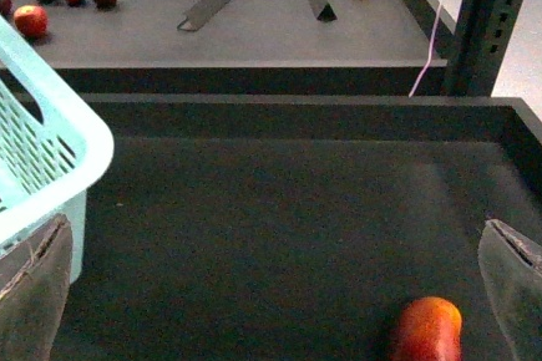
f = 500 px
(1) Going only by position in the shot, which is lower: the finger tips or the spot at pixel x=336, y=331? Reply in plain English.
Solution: In the shot, the spot at pixel x=336, y=331 appears lower than the finger tips.
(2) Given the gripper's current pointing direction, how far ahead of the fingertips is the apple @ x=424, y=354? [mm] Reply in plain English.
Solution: The apple @ x=424, y=354 is 206 millimetres ahead.
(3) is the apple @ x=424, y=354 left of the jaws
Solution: nope
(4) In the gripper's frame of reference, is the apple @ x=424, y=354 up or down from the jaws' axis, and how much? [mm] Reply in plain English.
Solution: Offset is 334 millimetres down.
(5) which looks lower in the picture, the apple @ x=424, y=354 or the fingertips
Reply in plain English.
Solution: The apple @ x=424, y=354 is lower in the picture.
